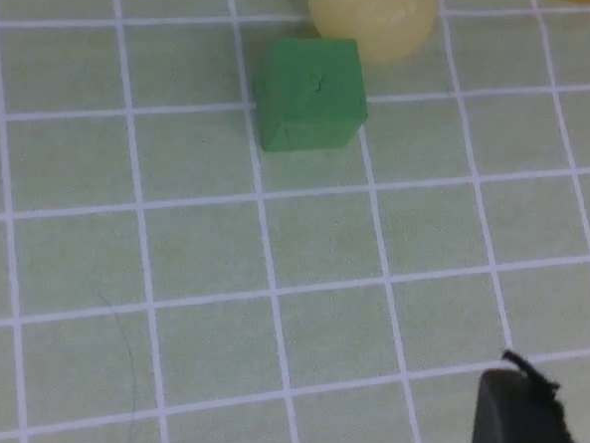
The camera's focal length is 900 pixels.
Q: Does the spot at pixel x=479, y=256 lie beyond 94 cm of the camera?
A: No
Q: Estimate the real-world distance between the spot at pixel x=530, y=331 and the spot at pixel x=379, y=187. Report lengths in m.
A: 0.086 m
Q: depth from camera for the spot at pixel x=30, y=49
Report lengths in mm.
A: 352 mm
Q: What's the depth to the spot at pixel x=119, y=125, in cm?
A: 35.3 cm
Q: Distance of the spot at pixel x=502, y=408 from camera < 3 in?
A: No
